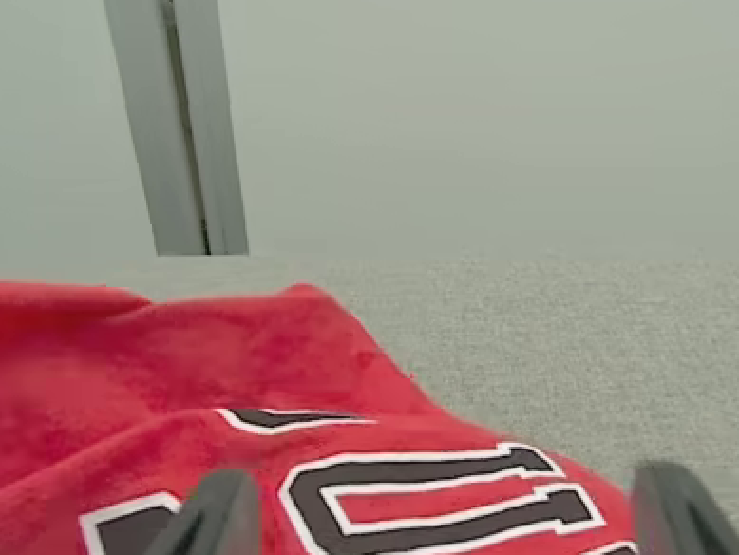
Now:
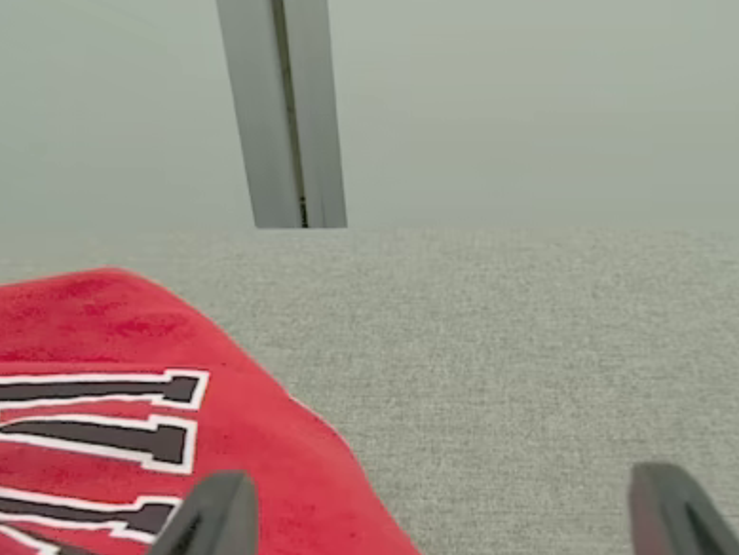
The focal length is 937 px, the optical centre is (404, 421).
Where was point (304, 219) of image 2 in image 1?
[206, 243]
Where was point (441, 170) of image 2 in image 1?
[339, 194]
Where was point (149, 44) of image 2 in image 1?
[43, 71]
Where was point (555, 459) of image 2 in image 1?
hidden
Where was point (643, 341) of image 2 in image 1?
[505, 359]
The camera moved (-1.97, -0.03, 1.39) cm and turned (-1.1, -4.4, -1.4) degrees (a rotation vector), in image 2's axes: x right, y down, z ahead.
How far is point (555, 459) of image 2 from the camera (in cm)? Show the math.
Same point in image 1: hidden, so can't triangulate
Estimated depth ≈ 27.2 cm
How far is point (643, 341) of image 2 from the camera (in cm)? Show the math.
Same point in image 1: (505, 359)
Lens distortion: small
Corrected for the turn = (505, 359) rotated by (1.1, 4.4, 1.4) degrees = (580, 343)
Shift in x = 580 − 643 = -63 px
Pixels from centre = 580 − 404 = 176 px
Depth = (focal length × move right − pixels from centre × move ahead) ÷ shift = (937 × (-1.97) − 176 × 1.39) ÷ (-63) = (-1845.89 − 244.64) ÷ (-63) = -2090.53 ÷ (-63) = 33.2 cm
